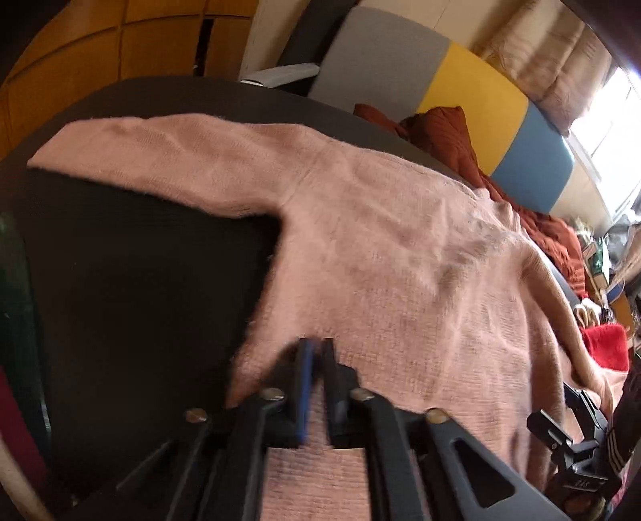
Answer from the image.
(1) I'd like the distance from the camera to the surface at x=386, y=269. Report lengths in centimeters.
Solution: 17.0 centimeters
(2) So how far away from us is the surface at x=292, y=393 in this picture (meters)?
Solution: 0.085 meters
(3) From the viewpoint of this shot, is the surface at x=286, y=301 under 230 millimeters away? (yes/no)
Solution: Yes
